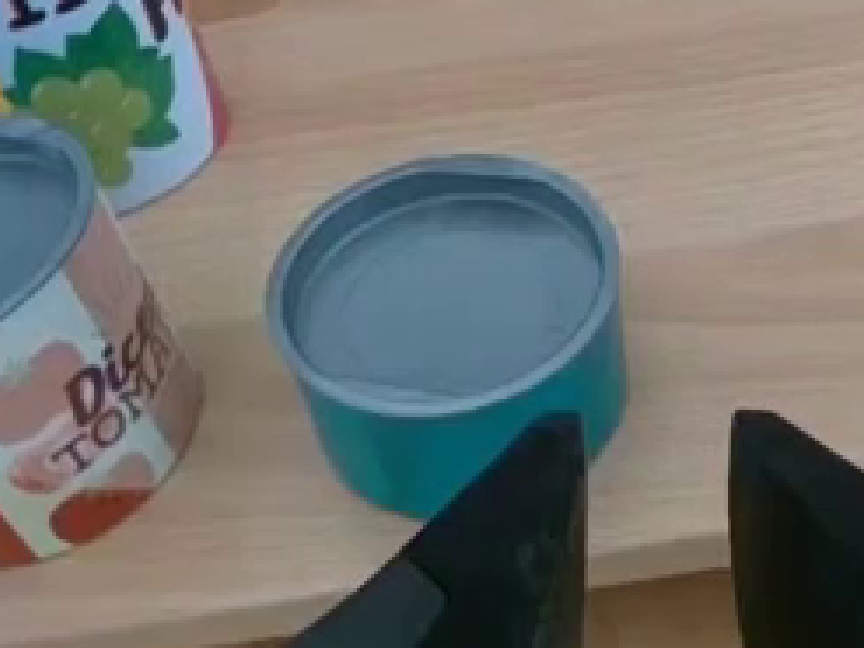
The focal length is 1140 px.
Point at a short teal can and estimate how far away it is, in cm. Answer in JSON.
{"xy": [449, 331], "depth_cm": 20.4}
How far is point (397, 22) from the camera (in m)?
0.327
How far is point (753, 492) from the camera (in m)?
0.092
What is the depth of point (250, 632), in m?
0.200
